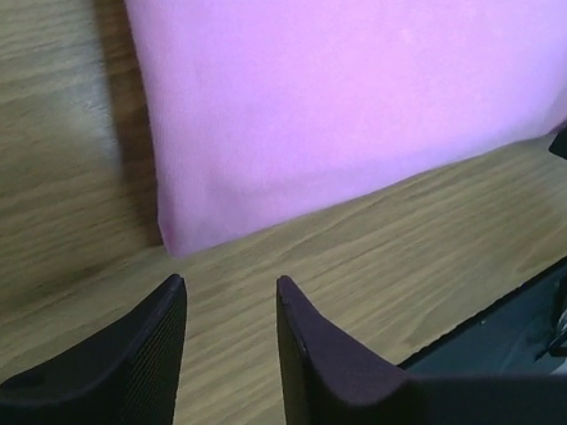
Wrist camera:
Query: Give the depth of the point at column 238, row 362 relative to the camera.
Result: 212 millimeters
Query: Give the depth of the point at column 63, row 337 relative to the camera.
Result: 156 millimeters
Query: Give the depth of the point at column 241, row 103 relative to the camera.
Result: 143 millimeters
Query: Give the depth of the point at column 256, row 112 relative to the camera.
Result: 147 millimeters
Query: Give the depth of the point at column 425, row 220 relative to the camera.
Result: 255 millimeters
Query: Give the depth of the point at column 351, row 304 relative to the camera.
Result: 245 millimeters
